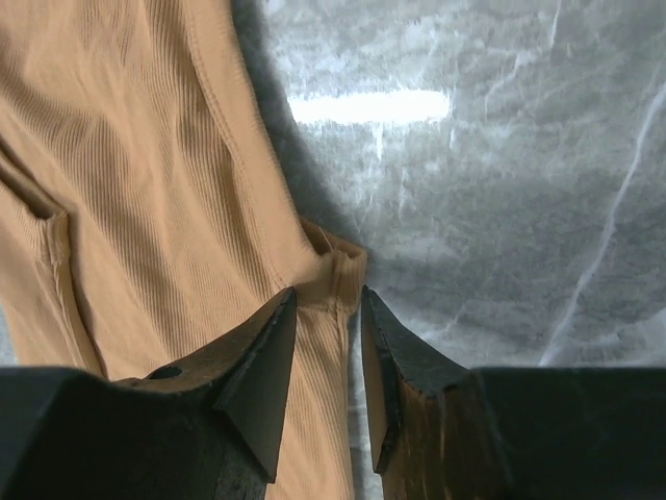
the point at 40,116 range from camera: 0.19 meters.
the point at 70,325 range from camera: 0.24 meters.
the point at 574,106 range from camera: 0.11 meters.
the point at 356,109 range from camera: 0.14 meters.
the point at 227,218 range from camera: 0.17 meters.
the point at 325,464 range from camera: 0.19 meters.
